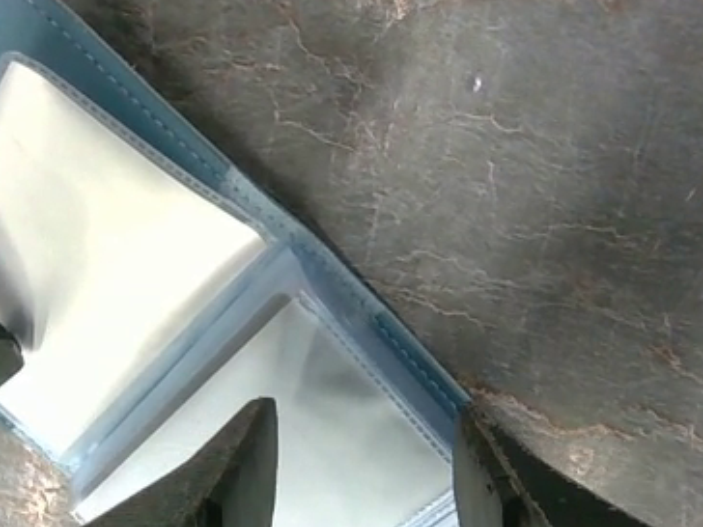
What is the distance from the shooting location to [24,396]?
194 mm

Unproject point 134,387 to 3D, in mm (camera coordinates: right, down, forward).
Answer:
(-52, 30, 182)

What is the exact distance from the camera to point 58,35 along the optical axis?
15.8 centimetres

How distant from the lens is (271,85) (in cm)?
15.8

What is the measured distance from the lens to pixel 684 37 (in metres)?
0.129

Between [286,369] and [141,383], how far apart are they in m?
0.042

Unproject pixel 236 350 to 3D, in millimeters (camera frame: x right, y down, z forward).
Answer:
(-25, 19, 162)

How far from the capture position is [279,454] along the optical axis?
15.5 cm

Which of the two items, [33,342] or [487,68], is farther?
[33,342]

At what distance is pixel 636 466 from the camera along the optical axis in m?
0.152

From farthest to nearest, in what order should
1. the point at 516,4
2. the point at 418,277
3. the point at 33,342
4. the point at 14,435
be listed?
the point at 14,435, the point at 33,342, the point at 418,277, the point at 516,4

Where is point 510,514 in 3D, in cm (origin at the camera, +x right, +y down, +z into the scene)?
(1.9, 3.0, 8.8)

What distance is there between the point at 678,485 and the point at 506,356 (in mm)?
44

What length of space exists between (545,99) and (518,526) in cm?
8.3

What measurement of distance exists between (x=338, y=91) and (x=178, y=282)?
0.177ft

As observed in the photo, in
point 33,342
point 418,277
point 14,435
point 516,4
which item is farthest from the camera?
point 14,435

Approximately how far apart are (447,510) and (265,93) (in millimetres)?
98

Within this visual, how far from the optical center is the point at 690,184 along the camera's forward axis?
0.135 m

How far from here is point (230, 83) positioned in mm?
161

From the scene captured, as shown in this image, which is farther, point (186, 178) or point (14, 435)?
point (14, 435)

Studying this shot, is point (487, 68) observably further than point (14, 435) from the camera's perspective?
No

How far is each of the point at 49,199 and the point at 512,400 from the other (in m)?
0.109

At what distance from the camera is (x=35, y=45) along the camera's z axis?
16.0 cm
